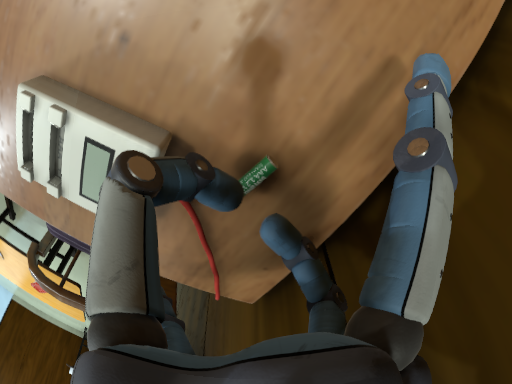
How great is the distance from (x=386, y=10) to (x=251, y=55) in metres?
0.083

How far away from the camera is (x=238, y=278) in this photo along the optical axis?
0.221m

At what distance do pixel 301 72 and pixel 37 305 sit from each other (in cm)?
438.3

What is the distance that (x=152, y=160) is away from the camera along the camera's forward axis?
0.076m

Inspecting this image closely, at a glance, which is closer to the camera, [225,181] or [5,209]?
[225,181]

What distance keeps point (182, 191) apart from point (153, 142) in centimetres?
4.5

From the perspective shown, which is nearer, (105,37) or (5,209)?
(105,37)

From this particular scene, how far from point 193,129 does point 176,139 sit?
0.042 feet

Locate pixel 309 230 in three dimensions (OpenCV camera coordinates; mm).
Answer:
(43, 31, 185)

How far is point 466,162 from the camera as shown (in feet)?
0.358

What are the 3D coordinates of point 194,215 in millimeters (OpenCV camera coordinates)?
(-43, 17, 164)

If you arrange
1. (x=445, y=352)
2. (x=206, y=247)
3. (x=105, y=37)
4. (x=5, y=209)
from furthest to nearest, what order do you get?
(x=5, y=209) → (x=206, y=247) → (x=105, y=37) → (x=445, y=352)

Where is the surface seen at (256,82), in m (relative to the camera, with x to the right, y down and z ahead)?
(0.000, -0.059, 0.120)

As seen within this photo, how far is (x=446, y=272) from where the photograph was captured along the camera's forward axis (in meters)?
0.099

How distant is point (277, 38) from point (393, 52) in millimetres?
69

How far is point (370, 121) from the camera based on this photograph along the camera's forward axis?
0.133m

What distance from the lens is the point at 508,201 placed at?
0.076m

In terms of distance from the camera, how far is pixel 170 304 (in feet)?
0.467

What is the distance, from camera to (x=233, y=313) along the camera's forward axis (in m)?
0.320

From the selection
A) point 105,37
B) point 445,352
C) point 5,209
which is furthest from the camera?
point 5,209

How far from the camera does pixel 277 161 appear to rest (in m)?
0.149

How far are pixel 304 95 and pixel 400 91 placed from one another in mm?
63

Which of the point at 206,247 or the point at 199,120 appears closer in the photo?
the point at 199,120
